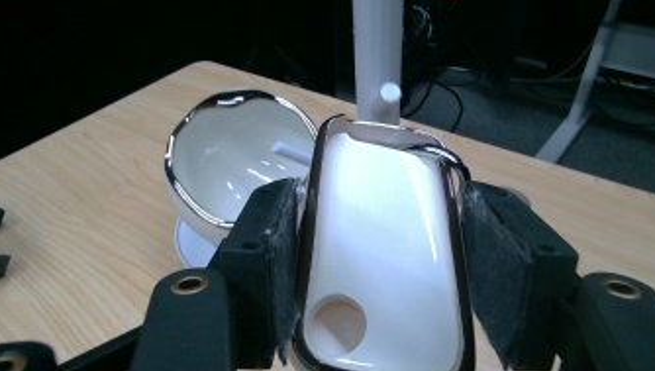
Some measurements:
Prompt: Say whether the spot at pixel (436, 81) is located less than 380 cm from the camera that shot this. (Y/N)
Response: Y

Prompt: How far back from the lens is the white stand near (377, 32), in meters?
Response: ~0.171 m

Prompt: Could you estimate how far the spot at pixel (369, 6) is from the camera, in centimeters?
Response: ~16.7 cm

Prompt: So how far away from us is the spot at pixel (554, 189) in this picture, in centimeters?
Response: ~40.9 cm

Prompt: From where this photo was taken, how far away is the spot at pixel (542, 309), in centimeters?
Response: ~7.2 cm

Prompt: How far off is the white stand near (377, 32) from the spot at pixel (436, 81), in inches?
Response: ~72.2 in

